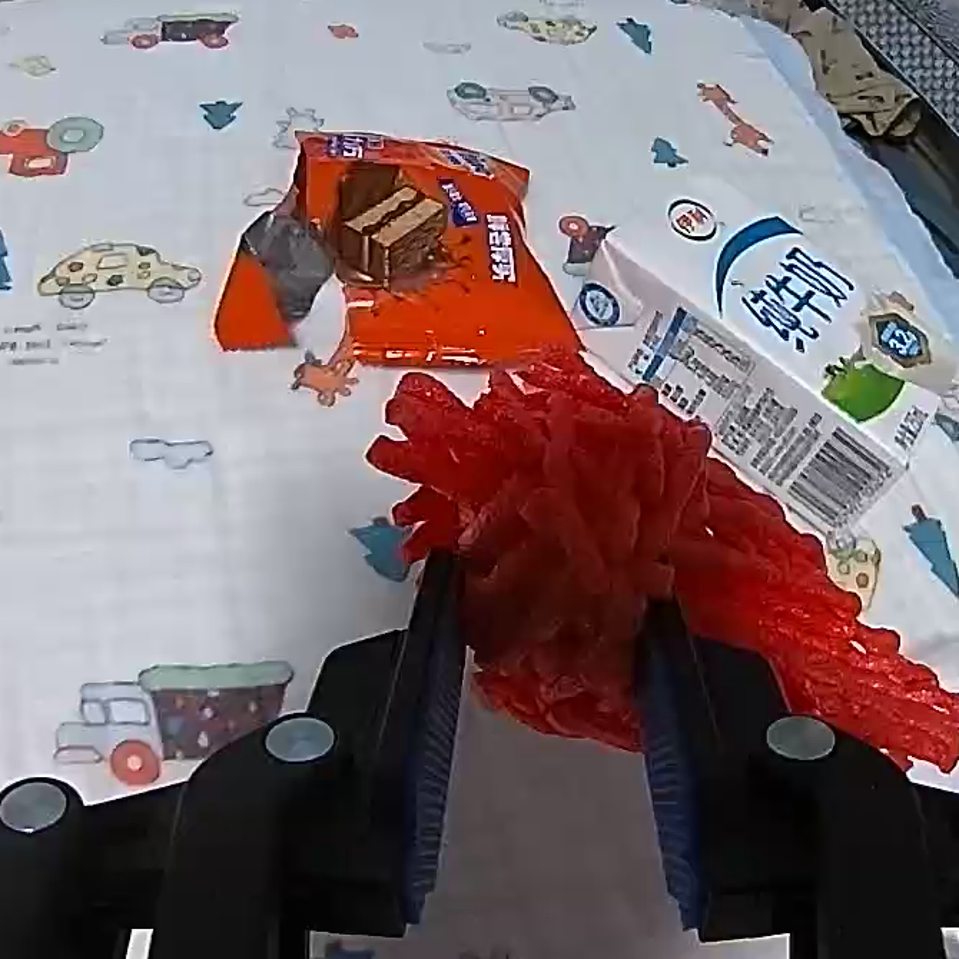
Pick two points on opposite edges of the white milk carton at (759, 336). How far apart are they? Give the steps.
Actual span ≈ 10.4 cm
Edge pixels: (613, 228), (911, 449)
Apparent span = √((911 - 613)² + (449 - 228)²) = 371 px
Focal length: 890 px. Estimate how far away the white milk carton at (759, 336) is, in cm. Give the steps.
Depth = focal length × actual span / apparent span = 890 × 10.4 / 371 = 24.9 cm
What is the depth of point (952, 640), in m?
0.235
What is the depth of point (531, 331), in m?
0.250
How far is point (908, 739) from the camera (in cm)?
12.2
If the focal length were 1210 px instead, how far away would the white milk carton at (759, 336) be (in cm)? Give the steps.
Depth = focal length × actual span / apparent span = 1210 × 10.4 / 371 = 33.9 cm
